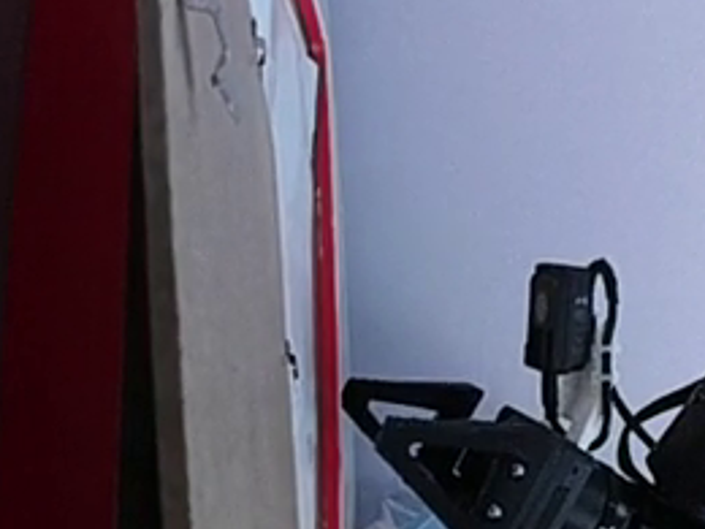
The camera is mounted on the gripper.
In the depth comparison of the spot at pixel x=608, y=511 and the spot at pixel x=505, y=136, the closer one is the spot at pixel x=608, y=511.
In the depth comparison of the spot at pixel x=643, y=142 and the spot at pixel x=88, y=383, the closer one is the spot at pixel x=88, y=383.
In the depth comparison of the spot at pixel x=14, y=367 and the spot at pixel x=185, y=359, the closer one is the spot at pixel x=185, y=359.
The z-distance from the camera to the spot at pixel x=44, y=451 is 13.4 cm.
